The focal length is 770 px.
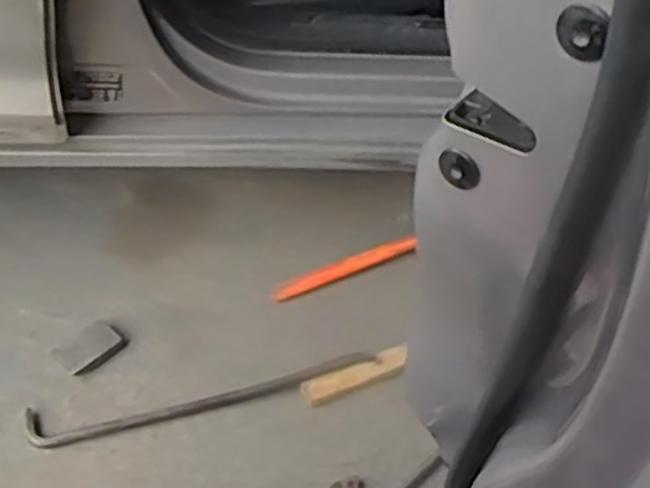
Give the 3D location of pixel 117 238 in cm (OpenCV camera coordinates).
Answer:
(-35.5, -1.0, 130.4)

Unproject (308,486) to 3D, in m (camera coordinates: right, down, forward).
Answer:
(-0.023, 0.323, 1.027)

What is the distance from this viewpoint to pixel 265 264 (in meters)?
1.29

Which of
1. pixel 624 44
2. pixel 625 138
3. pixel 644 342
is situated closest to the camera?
pixel 624 44

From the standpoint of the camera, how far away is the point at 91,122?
105.0 centimetres

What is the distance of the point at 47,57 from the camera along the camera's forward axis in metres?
0.90

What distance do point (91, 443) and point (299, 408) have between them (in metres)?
0.29

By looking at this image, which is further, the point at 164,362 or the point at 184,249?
the point at 184,249

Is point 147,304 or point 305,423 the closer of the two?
point 305,423

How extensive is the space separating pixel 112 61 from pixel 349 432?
0.60m

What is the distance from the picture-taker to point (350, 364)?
3.787 ft

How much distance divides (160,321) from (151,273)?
0.10 m

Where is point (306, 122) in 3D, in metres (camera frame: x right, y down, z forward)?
(-0.027, -0.179, 1.126)

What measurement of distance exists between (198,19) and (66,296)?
19.58 inches

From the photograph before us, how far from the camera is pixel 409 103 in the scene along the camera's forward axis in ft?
3.76

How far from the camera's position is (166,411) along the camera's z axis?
108.4cm

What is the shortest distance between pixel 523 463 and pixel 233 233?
997mm

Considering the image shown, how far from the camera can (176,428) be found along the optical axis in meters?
1.07

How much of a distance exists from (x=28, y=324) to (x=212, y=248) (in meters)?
0.32

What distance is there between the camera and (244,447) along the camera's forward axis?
41.60 inches

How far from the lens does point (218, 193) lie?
54.22 inches

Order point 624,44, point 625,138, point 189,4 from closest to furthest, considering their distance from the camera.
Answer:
point 624,44 → point 625,138 → point 189,4

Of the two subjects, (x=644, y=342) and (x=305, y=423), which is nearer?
(x=644, y=342)
